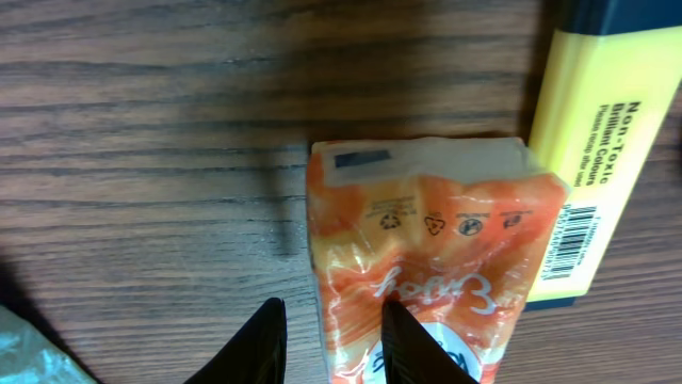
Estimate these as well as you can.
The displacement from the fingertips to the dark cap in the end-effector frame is five centimetres to the right, seven centimetres up and zero centimetres back.
